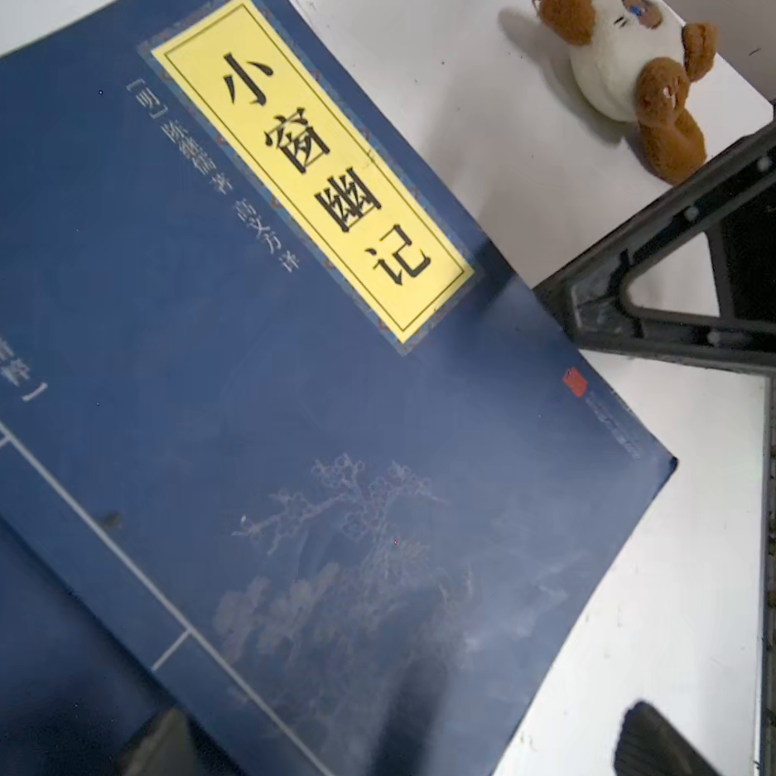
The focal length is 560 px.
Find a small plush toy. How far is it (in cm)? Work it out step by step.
Position in the image: (639, 62)
Endpoints: (592, 104), (676, 28)
Size in pixels = sqrt((676 - 592)^2 + (104 - 28)^2) = 113 px
Physical size: about 5.1 cm
Distance from the camera = focal length * physical size / size in pixels = 560 * 5.1 / 113 = 25.3 cm
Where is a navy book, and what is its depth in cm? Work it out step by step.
Position in the image: (137, 255)
Endpoints: (44, 560), (443, 186)
Size in pixels = sqrt((443 - 44)^2 + (560 - 186)^2) = 547 px
Physical size: about 13.0 cm
Distance from the camera = focal length * physical size / size in pixels = 560 * 13.0 / 547 = 13.3 cm
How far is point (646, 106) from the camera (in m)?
0.257
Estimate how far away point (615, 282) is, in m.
0.130
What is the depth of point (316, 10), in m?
0.216
